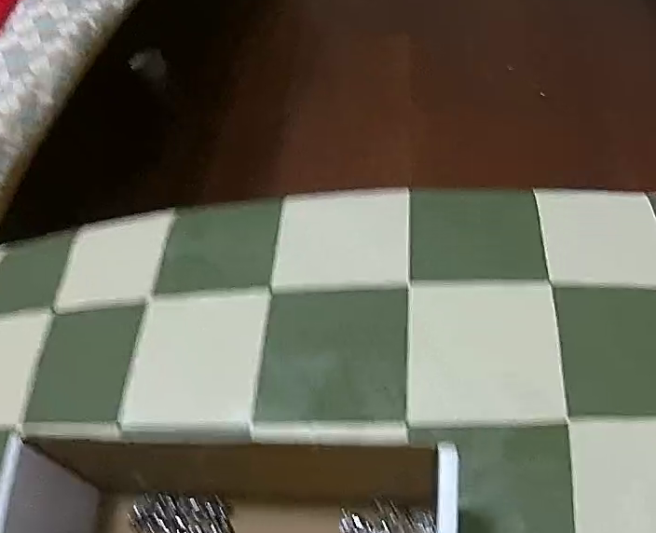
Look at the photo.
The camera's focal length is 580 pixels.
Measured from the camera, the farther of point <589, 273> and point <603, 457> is point <589, 273>.
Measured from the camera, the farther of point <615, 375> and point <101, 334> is point <101, 334>.
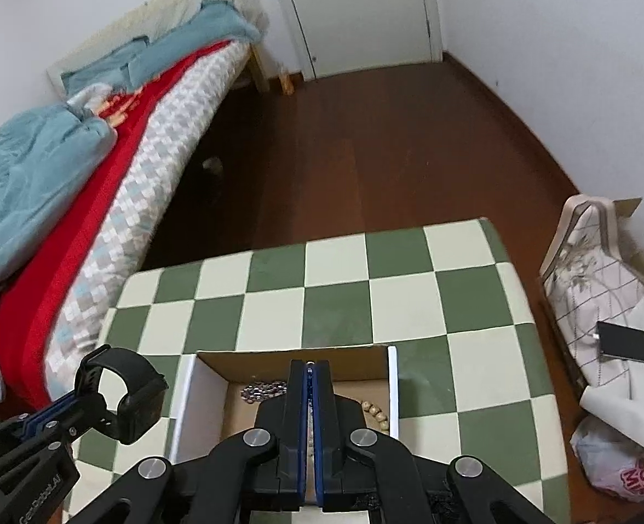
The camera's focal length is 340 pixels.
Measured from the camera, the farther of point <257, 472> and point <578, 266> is point <578, 266>.
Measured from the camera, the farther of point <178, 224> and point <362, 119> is point <362, 119>.
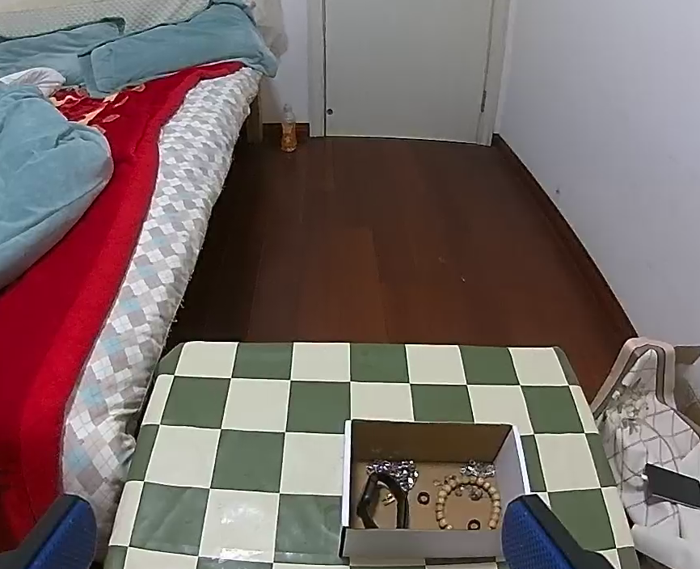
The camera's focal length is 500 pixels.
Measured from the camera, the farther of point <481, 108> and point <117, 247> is point <481, 108>.
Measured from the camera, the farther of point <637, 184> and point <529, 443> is point <637, 184>.
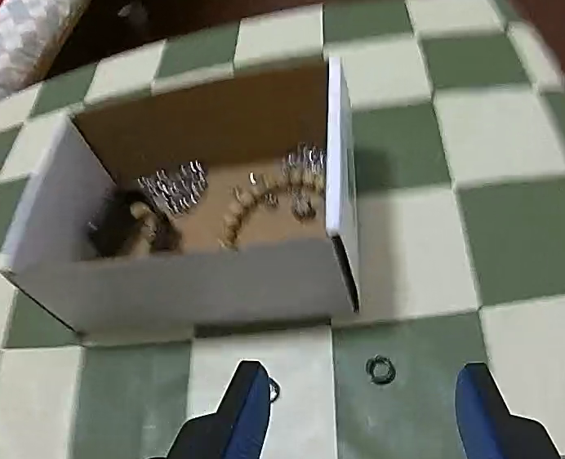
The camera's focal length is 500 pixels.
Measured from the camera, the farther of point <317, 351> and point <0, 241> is point <0, 241>.
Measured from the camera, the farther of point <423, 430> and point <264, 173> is point <264, 173>.
